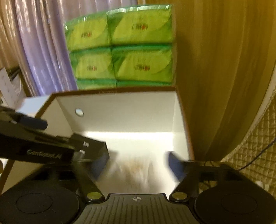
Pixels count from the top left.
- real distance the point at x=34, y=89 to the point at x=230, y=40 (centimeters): 176.9
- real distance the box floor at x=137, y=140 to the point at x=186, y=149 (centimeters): 15.7
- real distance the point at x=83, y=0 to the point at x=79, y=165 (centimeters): 132.6
